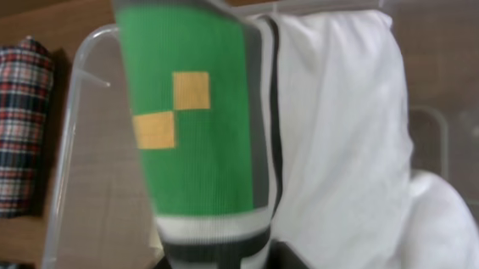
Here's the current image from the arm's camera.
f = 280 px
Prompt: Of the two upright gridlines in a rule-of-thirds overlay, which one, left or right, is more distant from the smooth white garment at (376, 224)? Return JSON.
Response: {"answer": "left"}

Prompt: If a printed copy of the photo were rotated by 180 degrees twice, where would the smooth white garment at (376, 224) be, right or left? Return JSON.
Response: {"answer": "right"}

